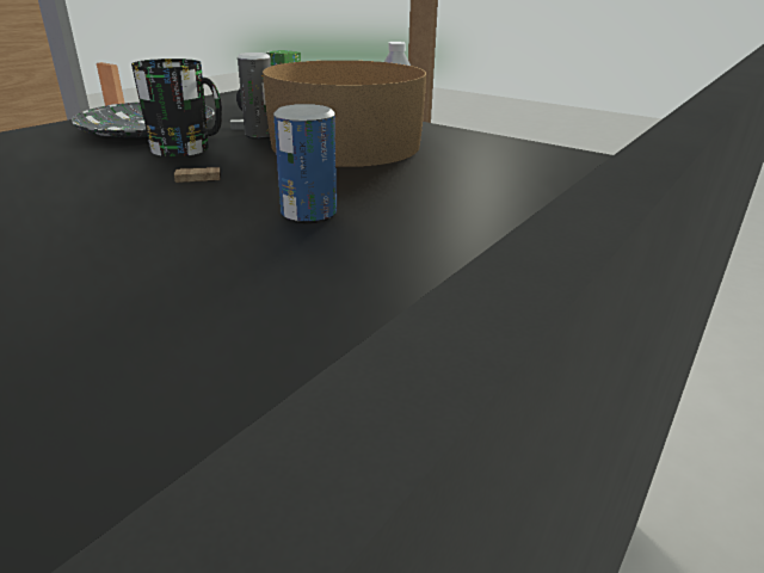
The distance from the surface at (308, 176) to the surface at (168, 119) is 35.2 centimeters.
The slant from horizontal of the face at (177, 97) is 88°.
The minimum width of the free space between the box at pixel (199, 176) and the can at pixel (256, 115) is 19.5 centimeters.
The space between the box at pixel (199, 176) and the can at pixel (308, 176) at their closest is 14.8 centimeters.
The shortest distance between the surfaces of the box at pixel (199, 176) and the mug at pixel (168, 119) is 10.5 centimeters.
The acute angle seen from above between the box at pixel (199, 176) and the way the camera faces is 77°.
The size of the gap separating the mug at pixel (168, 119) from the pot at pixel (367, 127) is 6.7 centimeters.
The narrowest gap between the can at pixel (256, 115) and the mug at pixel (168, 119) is 6.7 centimeters.
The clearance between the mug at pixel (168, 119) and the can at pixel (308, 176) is 26.7 centimeters.
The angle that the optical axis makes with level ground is 29°.
